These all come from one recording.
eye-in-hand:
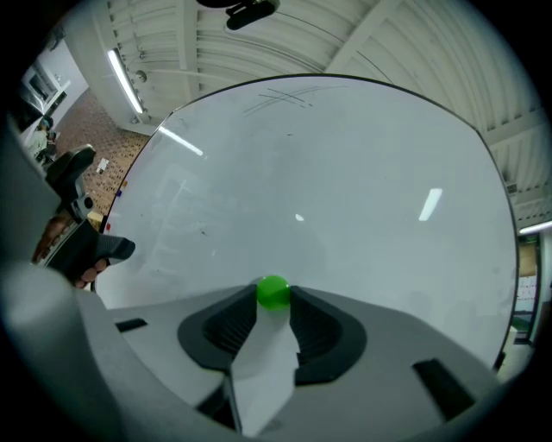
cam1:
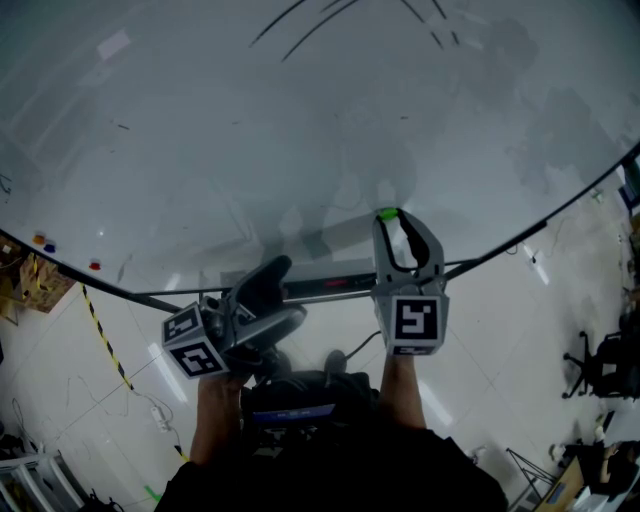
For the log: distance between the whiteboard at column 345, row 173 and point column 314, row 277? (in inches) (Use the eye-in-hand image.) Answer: Looks like 4.1 in.
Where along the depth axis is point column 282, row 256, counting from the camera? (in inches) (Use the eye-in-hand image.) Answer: I'd say 4.2 in.
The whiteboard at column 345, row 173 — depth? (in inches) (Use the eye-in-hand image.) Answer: 4.7 in.
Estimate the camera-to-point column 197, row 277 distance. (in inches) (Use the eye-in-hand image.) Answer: It's roughly 4.7 in from the lens.
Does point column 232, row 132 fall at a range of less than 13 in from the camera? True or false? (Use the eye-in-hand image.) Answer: true
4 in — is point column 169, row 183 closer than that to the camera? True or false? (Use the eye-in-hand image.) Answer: false
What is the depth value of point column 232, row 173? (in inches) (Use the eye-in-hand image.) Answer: It's about 6.2 in away.
